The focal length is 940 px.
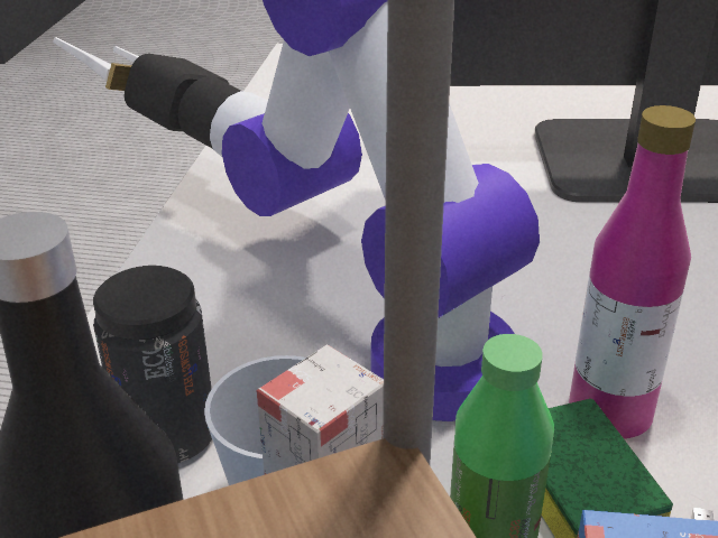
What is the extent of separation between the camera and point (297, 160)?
0.762 meters

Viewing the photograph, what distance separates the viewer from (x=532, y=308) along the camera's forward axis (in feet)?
2.546

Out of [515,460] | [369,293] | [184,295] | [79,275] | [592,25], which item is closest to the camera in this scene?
[515,460]

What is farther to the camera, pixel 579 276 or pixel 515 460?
pixel 579 276

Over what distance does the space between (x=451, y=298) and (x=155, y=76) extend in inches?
15.65

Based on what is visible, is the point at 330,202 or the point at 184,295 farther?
the point at 330,202

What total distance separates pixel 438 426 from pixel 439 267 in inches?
15.98

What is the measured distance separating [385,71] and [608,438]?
276mm

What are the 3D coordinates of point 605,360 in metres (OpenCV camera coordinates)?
(0.163, 0.060, 0.620)

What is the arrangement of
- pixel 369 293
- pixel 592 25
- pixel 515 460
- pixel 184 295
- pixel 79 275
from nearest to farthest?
pixel 515 460, pixel 184 295, pixel 369 293, pixel 592 25, pixel 79 275

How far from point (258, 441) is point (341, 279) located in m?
0.233

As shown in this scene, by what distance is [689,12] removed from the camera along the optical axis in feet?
2.826

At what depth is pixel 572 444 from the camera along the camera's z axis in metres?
0.604

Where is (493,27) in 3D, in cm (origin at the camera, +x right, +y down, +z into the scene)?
(12.8, -23.2, 89.9)

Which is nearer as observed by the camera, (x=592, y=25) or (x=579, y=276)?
(x=579, y=276)

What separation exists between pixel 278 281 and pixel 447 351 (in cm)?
20.8

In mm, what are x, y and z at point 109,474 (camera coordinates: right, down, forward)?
(-93, 77, 349)

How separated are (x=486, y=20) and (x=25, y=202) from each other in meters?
1.572

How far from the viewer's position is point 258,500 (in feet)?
0.959

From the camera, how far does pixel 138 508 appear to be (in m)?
0.358

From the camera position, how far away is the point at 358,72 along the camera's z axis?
1.956ft

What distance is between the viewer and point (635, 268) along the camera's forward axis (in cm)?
57.4

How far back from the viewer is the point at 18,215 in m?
0.324
